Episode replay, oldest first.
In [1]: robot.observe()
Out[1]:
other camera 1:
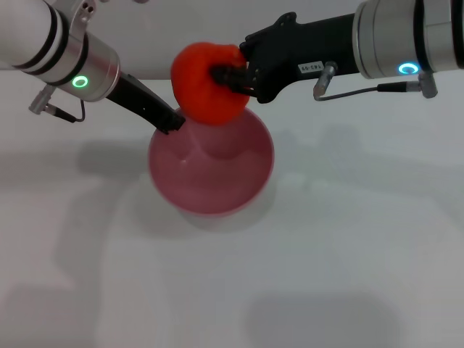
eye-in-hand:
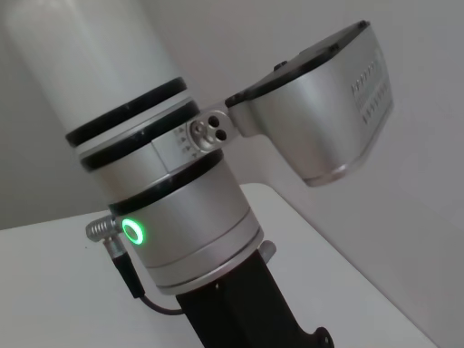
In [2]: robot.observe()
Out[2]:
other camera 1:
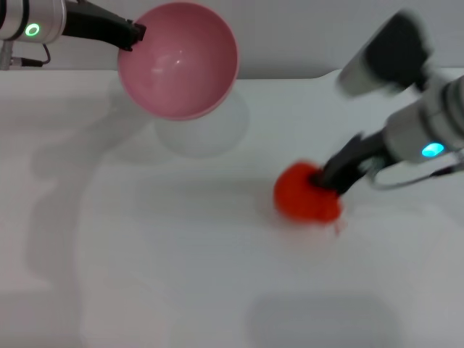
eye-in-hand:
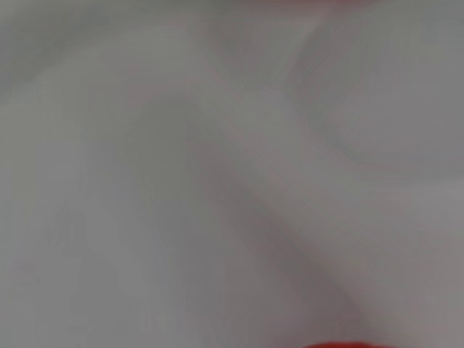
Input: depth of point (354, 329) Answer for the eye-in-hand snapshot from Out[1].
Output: Around 571 millimetres.
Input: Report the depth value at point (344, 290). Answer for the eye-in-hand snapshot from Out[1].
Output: Around 626 millimetres.
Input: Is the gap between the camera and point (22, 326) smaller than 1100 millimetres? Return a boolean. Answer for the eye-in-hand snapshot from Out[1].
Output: True
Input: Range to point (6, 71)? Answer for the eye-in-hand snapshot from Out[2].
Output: Around 359 millimetres.
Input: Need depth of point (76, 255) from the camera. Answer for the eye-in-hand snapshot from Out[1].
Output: Around 638 millimetres.
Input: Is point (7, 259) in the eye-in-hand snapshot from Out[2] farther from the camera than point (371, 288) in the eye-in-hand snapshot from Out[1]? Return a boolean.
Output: False
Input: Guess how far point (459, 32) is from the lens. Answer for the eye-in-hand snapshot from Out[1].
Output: Around 448 millimetres.
